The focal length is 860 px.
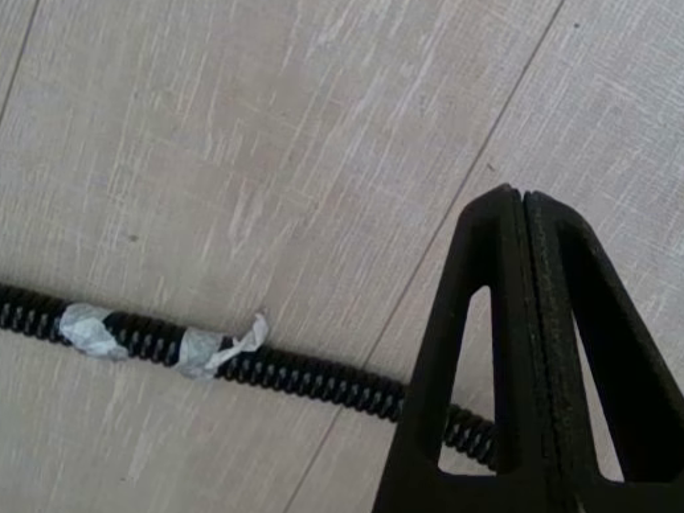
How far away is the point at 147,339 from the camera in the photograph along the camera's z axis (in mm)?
412

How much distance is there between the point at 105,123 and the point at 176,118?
31 millimetres

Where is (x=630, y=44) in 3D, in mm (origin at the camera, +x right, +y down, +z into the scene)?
(120, -89, 347)

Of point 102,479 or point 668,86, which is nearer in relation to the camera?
point 668,86

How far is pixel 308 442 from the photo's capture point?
442 millimetres

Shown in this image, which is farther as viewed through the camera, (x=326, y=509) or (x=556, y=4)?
(x=326, y=509)

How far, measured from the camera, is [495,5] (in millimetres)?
346

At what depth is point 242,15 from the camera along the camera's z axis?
35.7cm

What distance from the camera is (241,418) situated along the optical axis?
439mm

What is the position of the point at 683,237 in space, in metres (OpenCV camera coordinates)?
(0.157, -0.009, 0.379)

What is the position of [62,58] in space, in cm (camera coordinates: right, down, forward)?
(-11.5, -8.3, 37.1)

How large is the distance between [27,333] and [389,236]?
17.5cm

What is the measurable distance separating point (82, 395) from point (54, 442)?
3.3 cm

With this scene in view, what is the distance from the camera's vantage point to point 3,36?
369 millimetres

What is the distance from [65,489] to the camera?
0.47 metres

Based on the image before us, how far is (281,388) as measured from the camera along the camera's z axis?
1.354 ft

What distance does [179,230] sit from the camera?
0.40 metres

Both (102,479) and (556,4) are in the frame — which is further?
(102,479)

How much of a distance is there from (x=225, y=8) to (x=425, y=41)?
82 millimetres

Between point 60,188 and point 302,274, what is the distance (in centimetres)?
11.3

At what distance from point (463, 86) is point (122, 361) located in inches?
8.30
